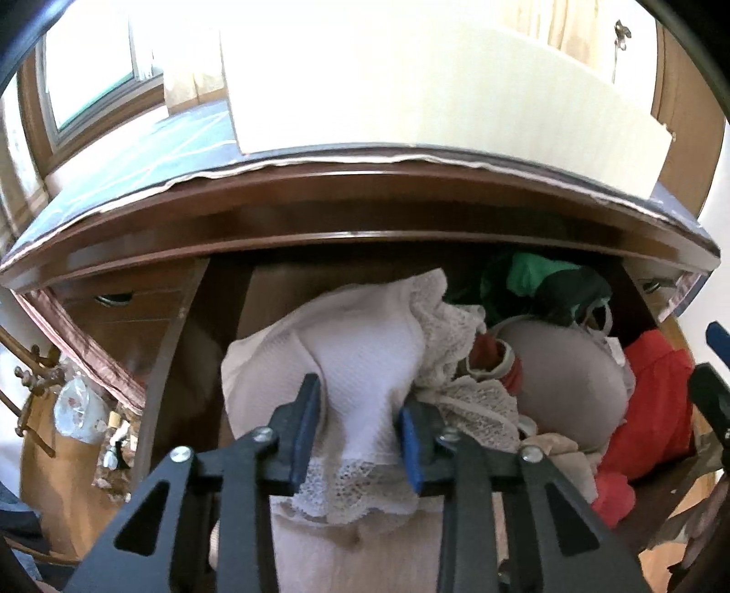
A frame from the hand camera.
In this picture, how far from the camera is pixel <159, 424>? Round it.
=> It's roughly 11 centimeters from the lens.
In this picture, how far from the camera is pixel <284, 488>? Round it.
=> It's roughly 6 centimeters from the lens.
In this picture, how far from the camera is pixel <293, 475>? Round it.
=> It's roughly 7 centimeters from the lens.
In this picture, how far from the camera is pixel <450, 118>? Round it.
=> It's roughly 13 centimeters from the lens.
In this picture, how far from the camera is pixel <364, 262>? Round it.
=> It's roughly 30 centimeters from the lens.
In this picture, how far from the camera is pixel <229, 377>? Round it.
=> It's roughly 16 centimeters from the lens.
